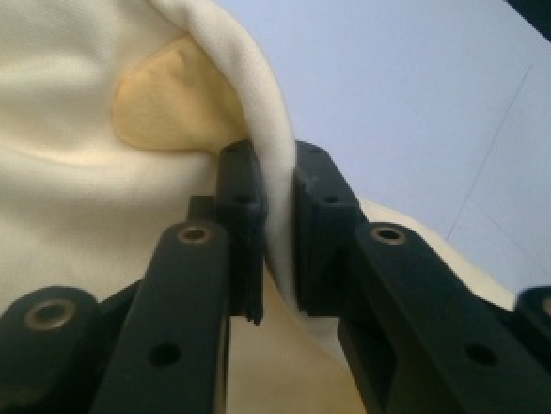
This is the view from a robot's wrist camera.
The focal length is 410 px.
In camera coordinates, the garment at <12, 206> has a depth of 5 in.
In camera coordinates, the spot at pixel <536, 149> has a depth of 12 in.
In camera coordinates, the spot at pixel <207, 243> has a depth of 3 in.
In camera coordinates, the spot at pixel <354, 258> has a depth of 3 in.
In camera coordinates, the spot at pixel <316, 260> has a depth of 4 in.
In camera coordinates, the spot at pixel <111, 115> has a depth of 6 in.
